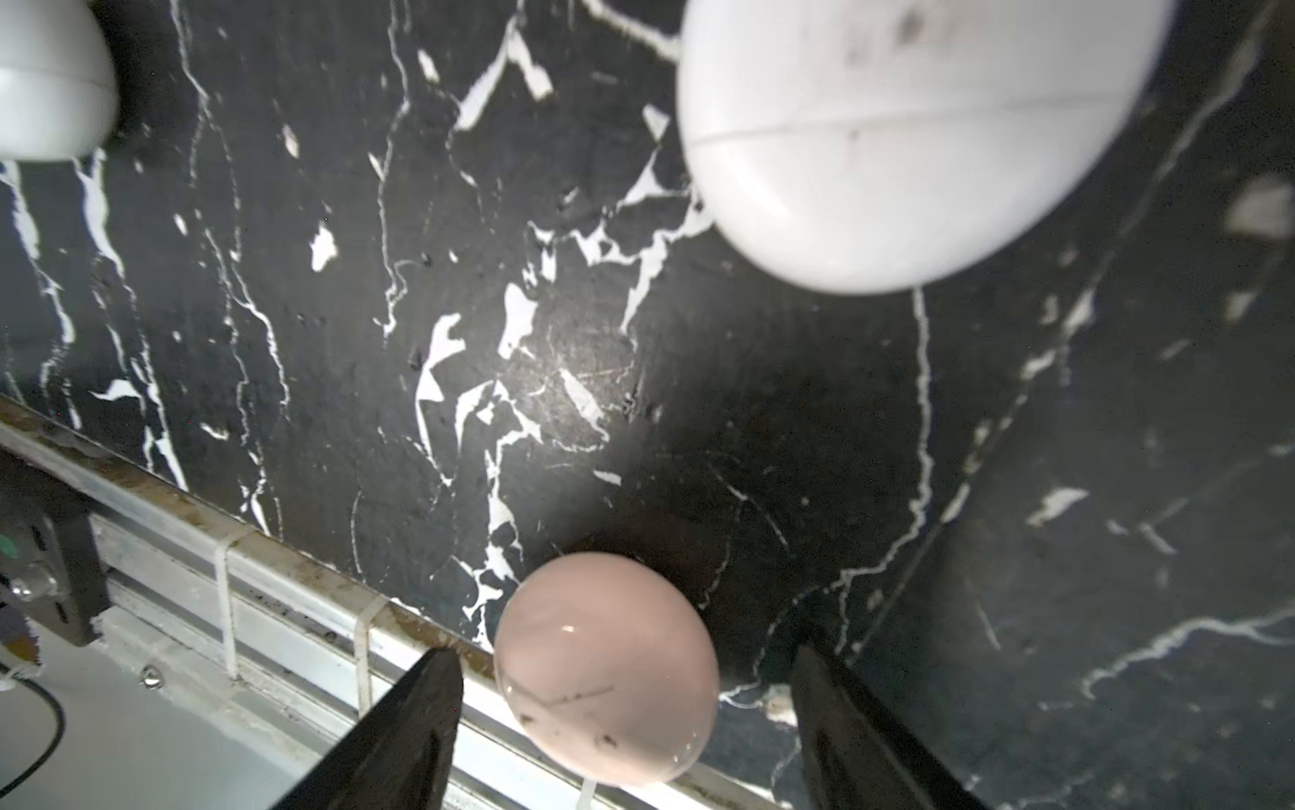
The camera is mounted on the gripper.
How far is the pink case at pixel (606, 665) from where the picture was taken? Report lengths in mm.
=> 87
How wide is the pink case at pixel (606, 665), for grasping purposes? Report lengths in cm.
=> 5
